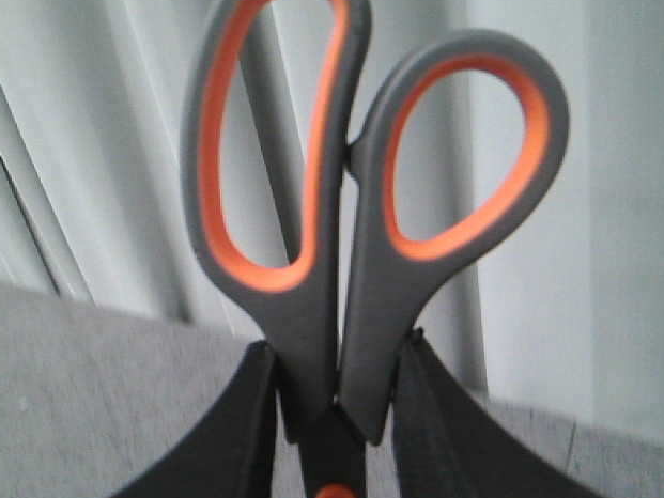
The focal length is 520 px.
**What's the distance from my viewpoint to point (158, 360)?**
I'd say 0.476 m.

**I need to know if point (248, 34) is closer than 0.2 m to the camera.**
No.

